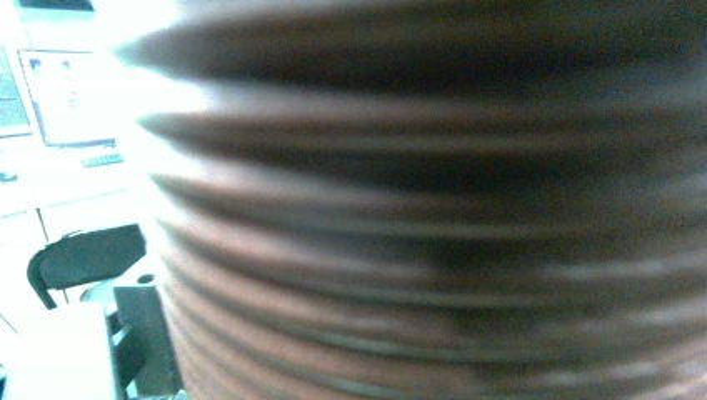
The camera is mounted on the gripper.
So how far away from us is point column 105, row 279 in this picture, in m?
0.9 m
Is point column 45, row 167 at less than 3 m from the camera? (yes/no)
yes
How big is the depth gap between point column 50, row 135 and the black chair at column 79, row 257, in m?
0.6 m
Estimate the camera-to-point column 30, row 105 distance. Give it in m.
1.3 m
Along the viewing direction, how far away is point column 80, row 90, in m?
1.5 m
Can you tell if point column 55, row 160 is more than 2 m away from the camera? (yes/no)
no
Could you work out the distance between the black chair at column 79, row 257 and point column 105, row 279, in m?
0.1 m
